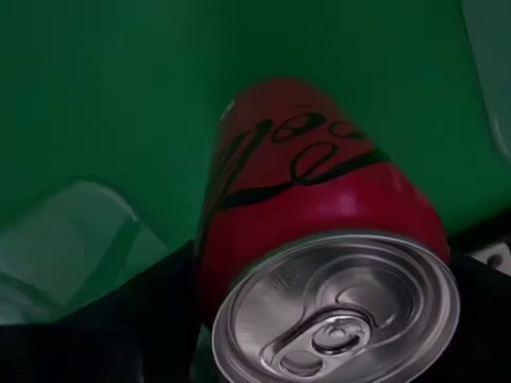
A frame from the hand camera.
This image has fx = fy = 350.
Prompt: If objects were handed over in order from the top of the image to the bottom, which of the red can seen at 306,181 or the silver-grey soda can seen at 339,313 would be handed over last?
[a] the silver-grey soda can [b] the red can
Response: [a] the silver-grey soda can

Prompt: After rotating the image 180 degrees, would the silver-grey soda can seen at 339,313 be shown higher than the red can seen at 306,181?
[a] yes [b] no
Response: [a] yes

